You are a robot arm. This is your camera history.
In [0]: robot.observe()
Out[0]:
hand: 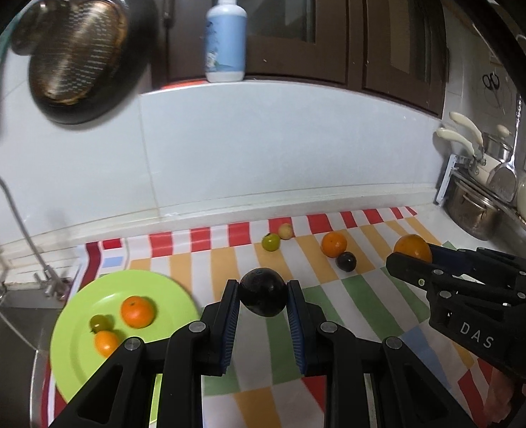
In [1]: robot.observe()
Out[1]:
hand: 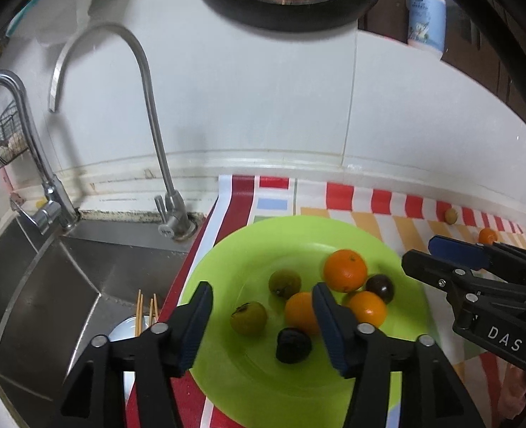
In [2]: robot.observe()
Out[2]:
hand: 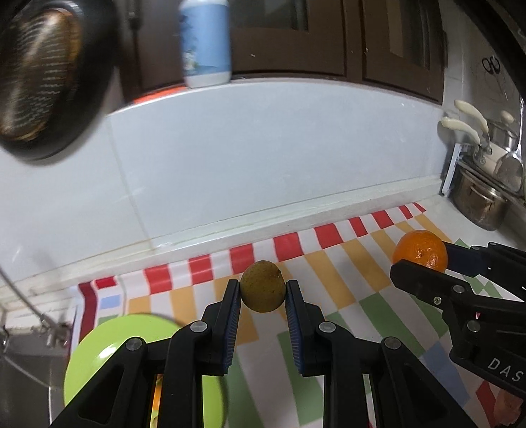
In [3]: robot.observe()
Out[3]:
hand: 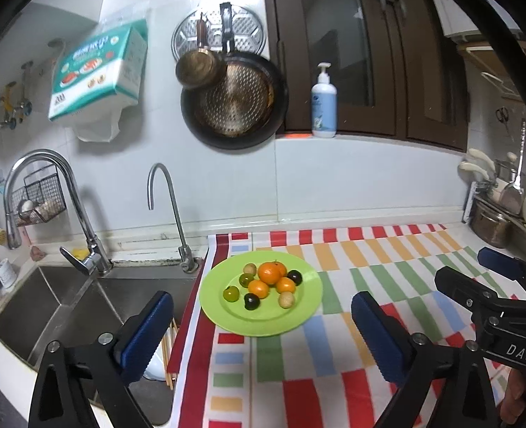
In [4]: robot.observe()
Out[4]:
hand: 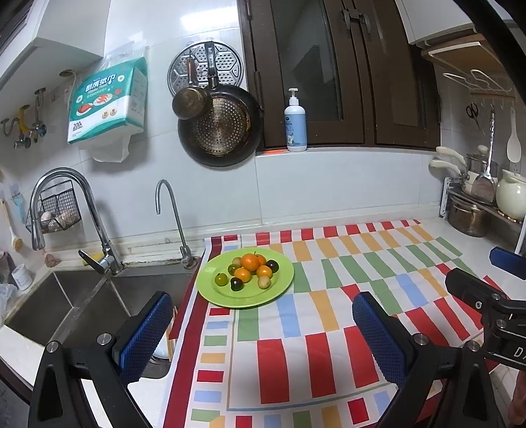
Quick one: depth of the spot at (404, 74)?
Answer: 0.569 m
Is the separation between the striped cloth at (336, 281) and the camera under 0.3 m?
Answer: nope
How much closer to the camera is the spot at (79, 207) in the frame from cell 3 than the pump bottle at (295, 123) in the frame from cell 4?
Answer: 0.172 m
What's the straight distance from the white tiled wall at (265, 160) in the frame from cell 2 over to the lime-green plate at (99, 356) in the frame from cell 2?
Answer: 0.354 m
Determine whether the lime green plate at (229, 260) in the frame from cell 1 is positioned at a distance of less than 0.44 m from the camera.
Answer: yep
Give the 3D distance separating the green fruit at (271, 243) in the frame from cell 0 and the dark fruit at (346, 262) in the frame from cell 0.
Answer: 0.118 m
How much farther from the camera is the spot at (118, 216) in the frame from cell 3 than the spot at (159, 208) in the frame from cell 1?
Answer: 0.305 m
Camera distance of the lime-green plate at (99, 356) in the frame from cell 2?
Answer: 0.177 m
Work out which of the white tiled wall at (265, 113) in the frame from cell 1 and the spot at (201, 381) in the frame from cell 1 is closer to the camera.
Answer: the spot at (201, 381) in the frame from cell 1
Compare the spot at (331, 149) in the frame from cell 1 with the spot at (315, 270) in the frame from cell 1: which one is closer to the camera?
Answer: the spot at (315, 270) in the frame from cell 1
